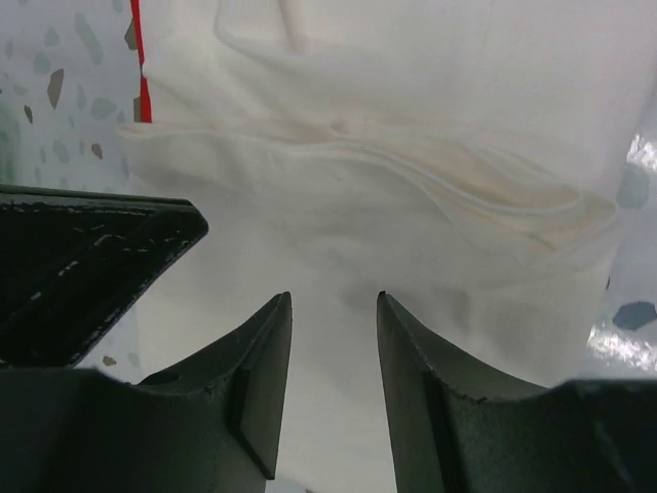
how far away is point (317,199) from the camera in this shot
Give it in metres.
roughly 0.200 metres

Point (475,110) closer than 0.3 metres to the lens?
yep

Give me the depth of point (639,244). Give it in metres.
roughly 0.157 metres

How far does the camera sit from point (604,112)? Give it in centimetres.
roughly 15.2 centimetres

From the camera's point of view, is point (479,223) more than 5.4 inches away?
yep

